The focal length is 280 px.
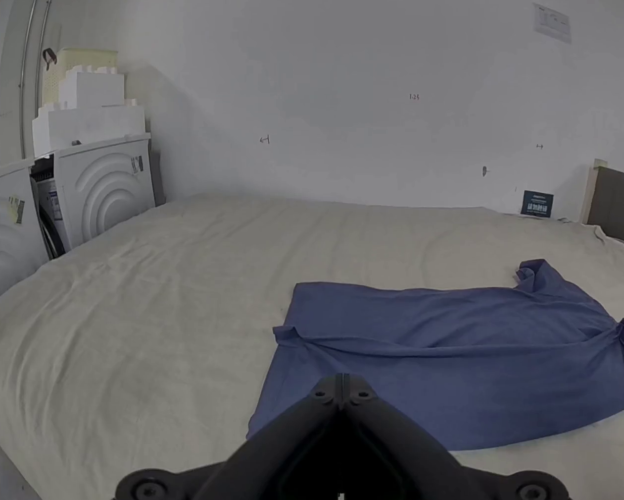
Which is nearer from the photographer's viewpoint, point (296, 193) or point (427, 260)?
point (427, 260)

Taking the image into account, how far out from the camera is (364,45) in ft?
3.114

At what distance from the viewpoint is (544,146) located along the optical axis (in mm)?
908

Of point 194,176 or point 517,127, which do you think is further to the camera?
point 194,176

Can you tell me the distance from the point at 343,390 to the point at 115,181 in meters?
1.316

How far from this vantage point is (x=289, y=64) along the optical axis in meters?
1.045

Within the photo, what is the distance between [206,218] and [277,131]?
0.517 meters

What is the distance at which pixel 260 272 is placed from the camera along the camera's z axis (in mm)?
576

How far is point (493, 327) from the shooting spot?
38.3 cm

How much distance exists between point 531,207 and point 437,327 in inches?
42.73

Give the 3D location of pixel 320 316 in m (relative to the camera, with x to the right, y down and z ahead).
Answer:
(0.012, 0.106, 0.439)

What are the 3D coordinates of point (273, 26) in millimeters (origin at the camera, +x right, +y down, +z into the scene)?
(-196, -983, 985)

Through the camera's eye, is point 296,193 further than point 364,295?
Yes

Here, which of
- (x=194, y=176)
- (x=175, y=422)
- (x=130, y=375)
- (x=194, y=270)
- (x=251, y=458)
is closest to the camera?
(x=251, y=458)

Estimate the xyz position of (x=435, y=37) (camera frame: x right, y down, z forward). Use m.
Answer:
(0.479, -0.885, 0.863)

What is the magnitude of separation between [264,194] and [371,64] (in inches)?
29.59

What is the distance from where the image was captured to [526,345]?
32.3 cm

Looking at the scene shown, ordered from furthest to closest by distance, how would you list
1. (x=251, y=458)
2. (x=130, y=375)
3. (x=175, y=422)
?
1. (x=130, y=375)
2. (x=175, y=422)
3. (x=251, y=458)

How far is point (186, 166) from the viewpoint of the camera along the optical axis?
1.333 metres

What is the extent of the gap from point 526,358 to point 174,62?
1722mm

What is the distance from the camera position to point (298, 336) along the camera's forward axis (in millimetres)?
394

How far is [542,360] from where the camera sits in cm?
29.8

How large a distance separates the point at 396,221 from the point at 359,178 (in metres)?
0.362
